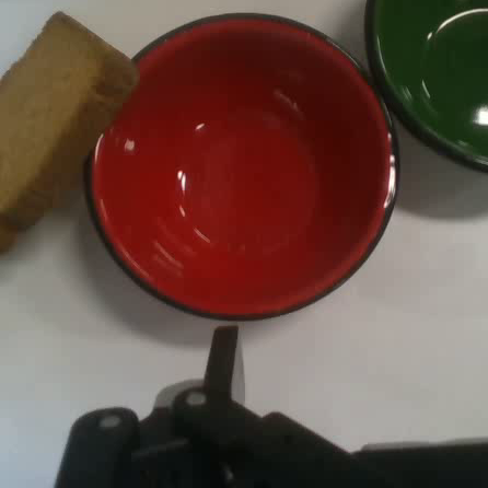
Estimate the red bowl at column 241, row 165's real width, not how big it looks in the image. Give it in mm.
147 mm
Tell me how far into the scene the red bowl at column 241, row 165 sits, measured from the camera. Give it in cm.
37.8 cm
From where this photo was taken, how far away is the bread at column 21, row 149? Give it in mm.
337 mm
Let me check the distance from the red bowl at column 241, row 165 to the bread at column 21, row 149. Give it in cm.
11.7 cm
